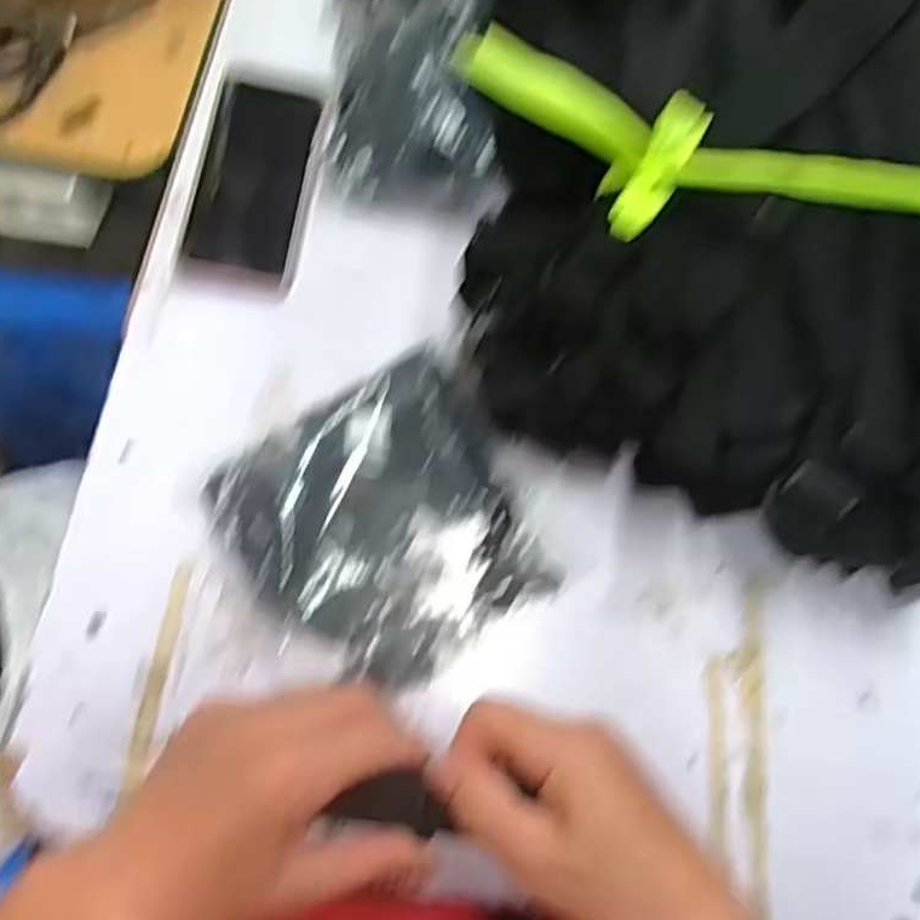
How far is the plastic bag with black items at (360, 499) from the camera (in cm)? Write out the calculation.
Edge pixels: (297, 417), (450, 663)
Real size ≈ 17.2 cm
Size in pixels = √((450 − 297)² + (663 − 417)²) = 290 px
Focal length ≈ 770 px
Depth = focal length × real size ÷ size in pixels = 770 × 17.2 ÷ 290 = 45.7 cm
